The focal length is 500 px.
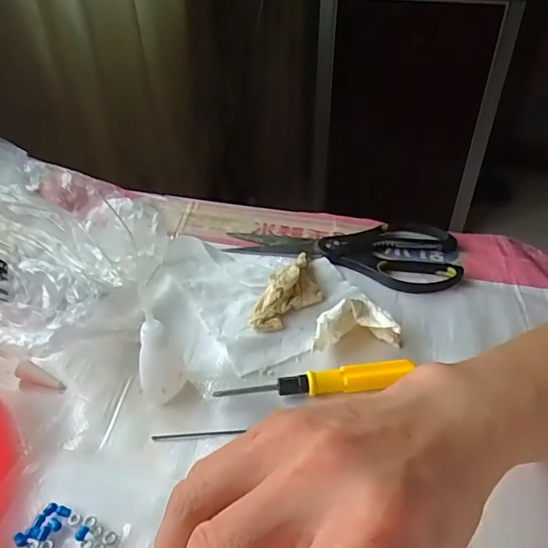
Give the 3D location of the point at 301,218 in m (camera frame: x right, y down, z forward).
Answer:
(0.030, -0.059, 0.544)

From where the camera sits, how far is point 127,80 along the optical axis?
123.7cm

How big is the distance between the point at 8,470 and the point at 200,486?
0.206 metres

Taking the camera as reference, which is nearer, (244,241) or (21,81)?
(244,241)

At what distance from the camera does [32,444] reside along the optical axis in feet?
1.081

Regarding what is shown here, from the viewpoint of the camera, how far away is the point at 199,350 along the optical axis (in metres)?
0.391

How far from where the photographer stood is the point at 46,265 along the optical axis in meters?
0.379

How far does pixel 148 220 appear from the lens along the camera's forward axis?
482 millimetres

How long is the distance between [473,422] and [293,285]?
24.3cm

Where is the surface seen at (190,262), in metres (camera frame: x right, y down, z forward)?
(-0.078, -0.010, 0.473)

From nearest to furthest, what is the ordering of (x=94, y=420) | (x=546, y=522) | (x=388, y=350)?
1. (x=546, y=522)
2. (x=94, y=420)
3. (x=388, y=350)

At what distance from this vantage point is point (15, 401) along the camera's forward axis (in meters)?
0.359

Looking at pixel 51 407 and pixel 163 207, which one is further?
pixel 163 207

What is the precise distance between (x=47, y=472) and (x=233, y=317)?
0.176 meters

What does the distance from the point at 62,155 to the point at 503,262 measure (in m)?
1.087

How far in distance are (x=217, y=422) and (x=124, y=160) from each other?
1.060 m

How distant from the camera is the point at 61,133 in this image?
120.1cm

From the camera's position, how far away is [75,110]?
1156 mm

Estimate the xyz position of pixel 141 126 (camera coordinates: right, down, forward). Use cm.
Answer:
(-33.6, -37.4, 130.6)

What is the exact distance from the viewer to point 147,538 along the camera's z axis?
0.914 ft

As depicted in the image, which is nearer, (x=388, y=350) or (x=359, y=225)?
(x=388, y=350)

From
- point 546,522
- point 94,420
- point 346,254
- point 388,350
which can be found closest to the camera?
point 546,522

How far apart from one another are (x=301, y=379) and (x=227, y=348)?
6.4cm
